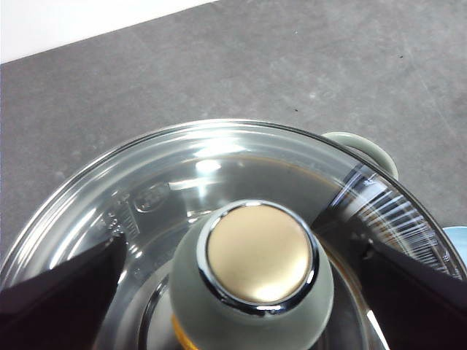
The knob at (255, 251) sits 1 cm from the gripper's fingertips.
